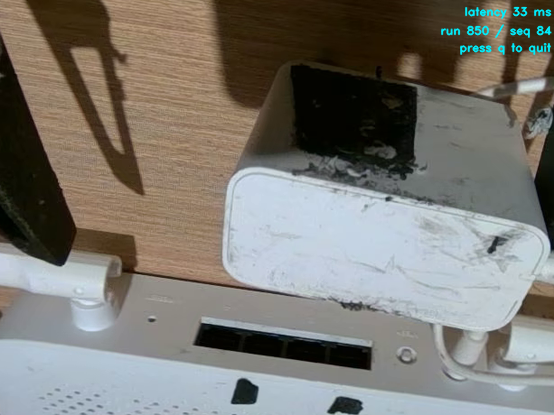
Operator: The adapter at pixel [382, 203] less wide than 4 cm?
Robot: No
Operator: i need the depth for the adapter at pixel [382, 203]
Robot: 8.8 cm
